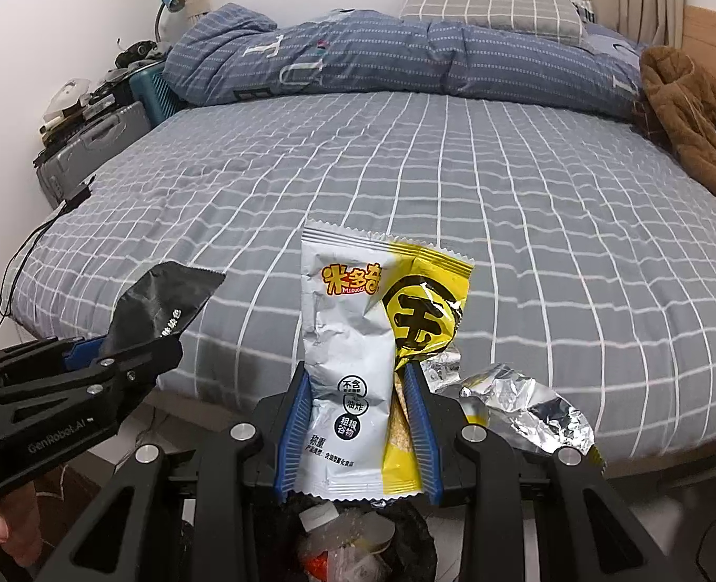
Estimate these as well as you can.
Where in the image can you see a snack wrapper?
(354, 365)
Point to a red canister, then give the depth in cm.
I don't see the red canister anywhere in the frame.
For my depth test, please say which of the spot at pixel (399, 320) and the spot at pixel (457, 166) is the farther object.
I think the spot at pixel (457, 166).
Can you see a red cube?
No.
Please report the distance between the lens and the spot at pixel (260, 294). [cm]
Estimated at 26.9 cm.
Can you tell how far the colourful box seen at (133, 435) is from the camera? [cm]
I can't tell, because I don't see any colourful box.
